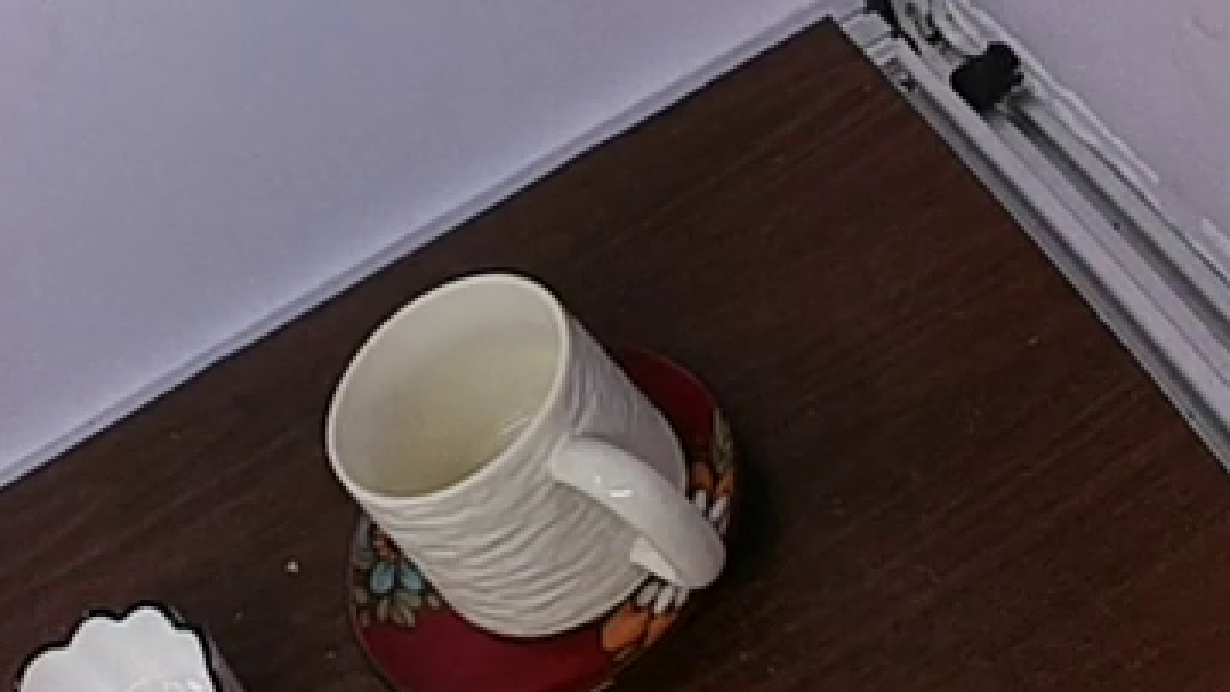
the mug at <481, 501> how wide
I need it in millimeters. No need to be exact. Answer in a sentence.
In reality, the mug at <481, 501> is 121mm wide.
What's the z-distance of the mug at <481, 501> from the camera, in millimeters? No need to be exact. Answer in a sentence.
Seen from the camera, the mug at <481, 501> lies at a depth of 333mm.
